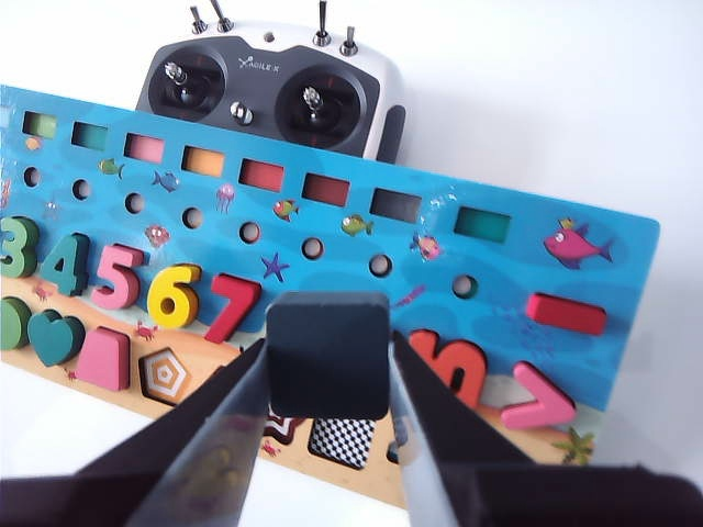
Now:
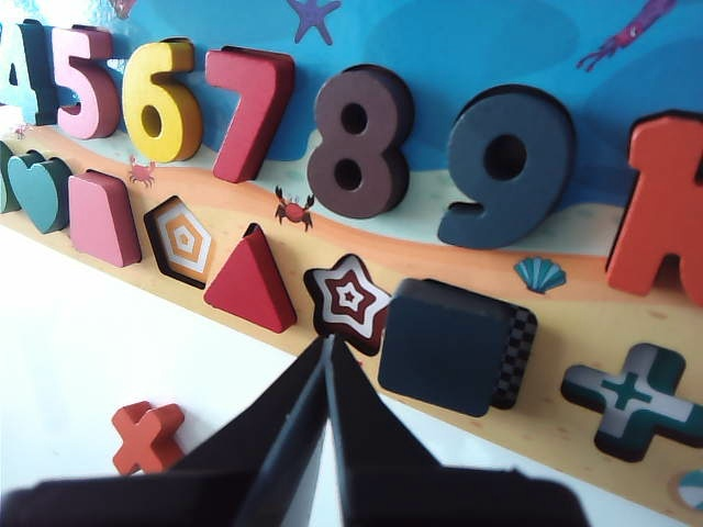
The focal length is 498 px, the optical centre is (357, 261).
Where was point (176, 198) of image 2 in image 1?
[168, 348]
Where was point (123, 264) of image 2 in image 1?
[118, 388]
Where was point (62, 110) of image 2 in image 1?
[95, 290]
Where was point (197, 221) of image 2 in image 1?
[178, 363]
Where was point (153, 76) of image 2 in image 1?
[175, 282]
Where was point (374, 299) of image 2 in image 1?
hidden
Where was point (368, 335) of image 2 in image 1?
[285, 433]
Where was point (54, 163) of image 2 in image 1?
[71, 319]
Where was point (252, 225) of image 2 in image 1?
[220, 366]
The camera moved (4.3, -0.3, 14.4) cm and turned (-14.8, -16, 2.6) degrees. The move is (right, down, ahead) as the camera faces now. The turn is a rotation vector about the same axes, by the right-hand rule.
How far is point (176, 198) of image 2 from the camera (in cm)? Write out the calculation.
In image 1: (168, 348)
Lens distortion: small
Corrected for the turn = (168, 348) rotated by (14.8, 16, -2.6) degrees = (318, 221)
Shift in x = 318 − 176 = 142 px
Pixels from centre = 318 − 357 = -39 px
Depth = (focal length × move right − pixels from centre × move ahead) ÷ shift = (498 × 4.3 − (-39) × 14.4) ÷ 142 = (2141.4 − (-561.6)) ÷ 142 = 2703 ÷ 142 = 19.0 cm
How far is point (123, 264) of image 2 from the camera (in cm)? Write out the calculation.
In image 1: (118, 388)
Lens distortion: small
Corrected for the turn = (118, 388) rotated by (14.8, 16, -2.6) degrees = (280, 258)
Shift in x = 280 − 123 = 157 px
Pixels from centre = 280 − 357 = -77 px
Depth = (focal length × move right − pixels from centre × move ahead) ÷ shift = (498 × 4.3 − (-77) × 14.4) ÷ 157 = (2141.4 − (-1108.8)) ÷ 157 = 3250.2 ÷ 157 = 20.7 cm
